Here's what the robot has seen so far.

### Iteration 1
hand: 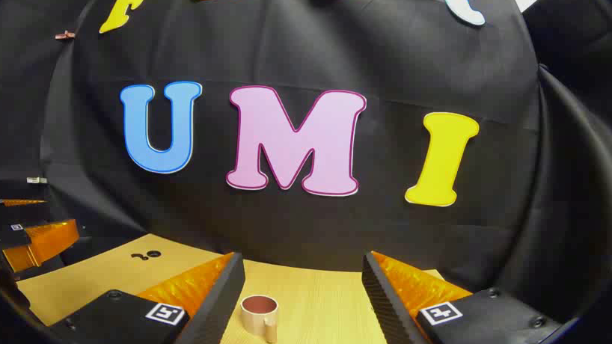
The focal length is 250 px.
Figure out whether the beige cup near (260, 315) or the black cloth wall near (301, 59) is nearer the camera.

beige cup


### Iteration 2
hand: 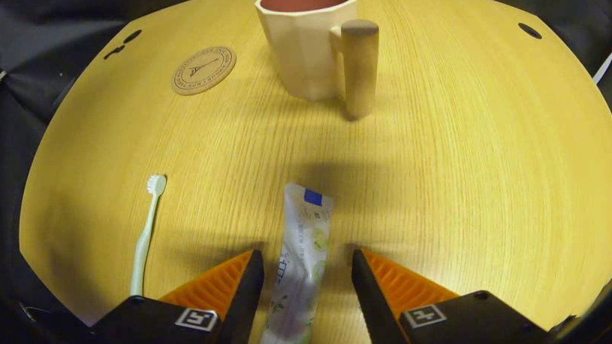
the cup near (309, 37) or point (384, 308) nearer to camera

point (384, 308)

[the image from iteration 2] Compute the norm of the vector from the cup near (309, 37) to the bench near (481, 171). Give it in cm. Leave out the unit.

17.8

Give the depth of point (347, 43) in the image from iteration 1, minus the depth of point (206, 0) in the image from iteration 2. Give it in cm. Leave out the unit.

17.0


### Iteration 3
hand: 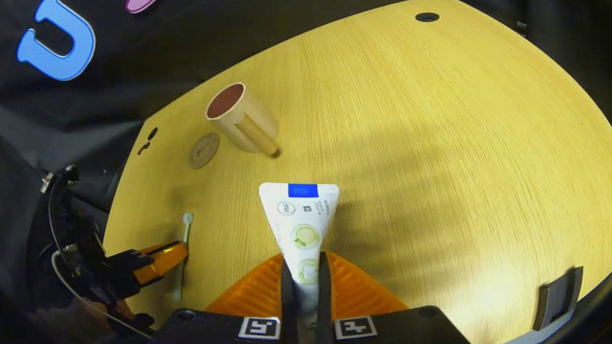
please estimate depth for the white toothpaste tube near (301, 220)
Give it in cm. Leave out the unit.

13.6


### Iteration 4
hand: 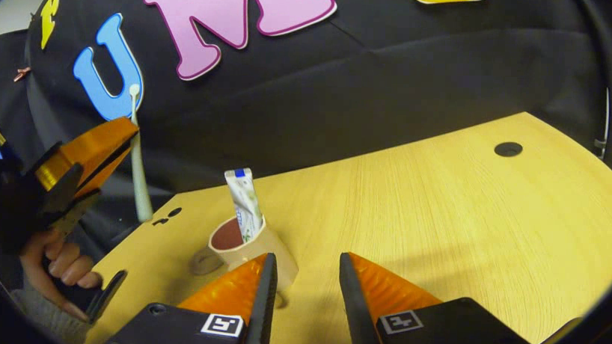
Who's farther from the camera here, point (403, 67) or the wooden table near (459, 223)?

point (403, 67)

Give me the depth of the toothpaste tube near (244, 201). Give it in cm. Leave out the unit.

23.8

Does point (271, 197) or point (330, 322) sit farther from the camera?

point (271, 197)

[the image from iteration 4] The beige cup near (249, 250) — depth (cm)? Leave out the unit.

22.5

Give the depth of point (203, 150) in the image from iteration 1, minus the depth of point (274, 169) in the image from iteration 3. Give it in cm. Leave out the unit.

29.7

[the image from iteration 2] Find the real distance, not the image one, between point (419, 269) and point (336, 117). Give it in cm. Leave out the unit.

15.1

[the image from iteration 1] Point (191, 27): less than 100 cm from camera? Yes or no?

yes

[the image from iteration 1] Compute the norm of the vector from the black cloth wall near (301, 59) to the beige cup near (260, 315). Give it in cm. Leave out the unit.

66.0

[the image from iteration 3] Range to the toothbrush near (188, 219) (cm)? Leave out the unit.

38.0

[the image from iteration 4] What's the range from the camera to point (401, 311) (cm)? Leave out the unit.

8.1

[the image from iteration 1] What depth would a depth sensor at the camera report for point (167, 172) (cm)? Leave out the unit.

65.9

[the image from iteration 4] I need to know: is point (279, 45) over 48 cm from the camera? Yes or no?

no

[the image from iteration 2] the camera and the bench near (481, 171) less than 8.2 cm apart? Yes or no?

no

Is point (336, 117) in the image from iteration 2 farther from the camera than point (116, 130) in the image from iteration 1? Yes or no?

no

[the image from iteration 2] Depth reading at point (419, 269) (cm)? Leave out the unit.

14.0

